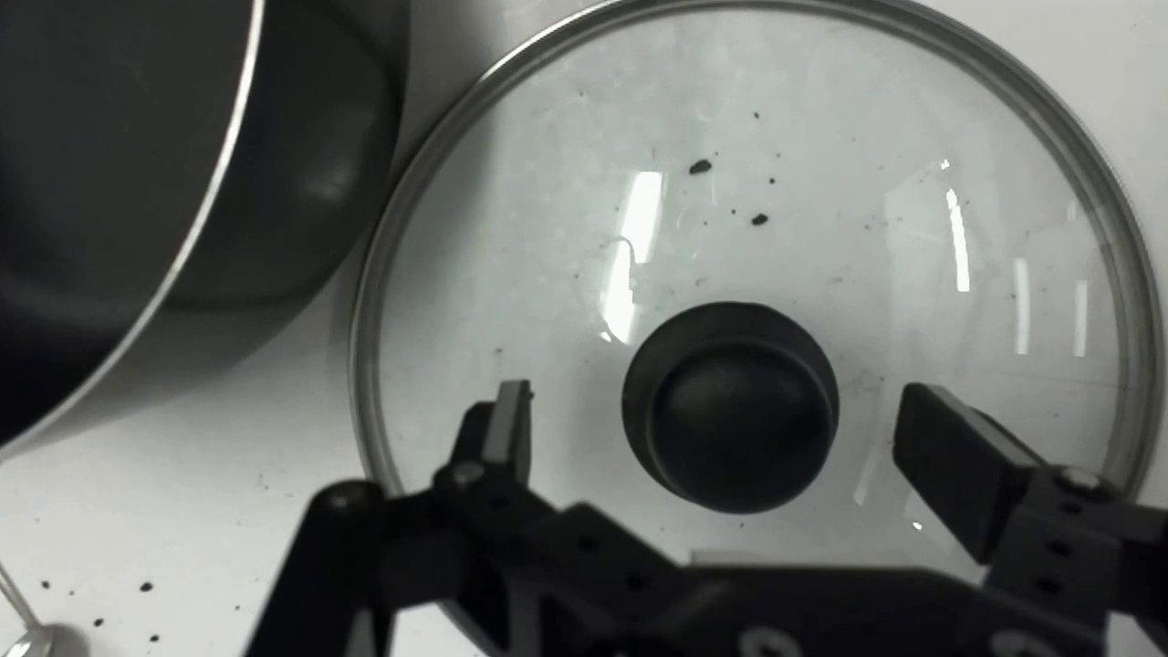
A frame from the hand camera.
Reading the photo row by row from the top, which of the lid at <756, 211> or the dark knob at <732, 393> would you reach first?
Answer:
the lid
Which of the lid at <756, 211> or the dark knob at <732, 393> has the larger y coordinate if y increases downward in the image?
Answer:
the dark knob
